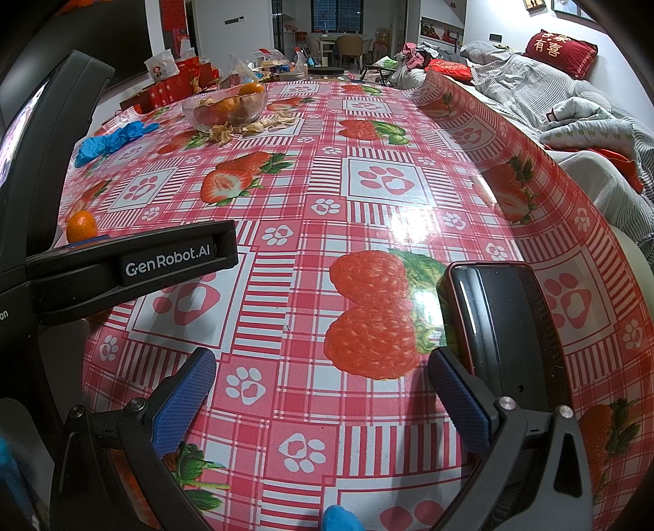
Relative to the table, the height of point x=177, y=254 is 5 centimeters.
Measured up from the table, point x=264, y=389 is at 0 centimeters.
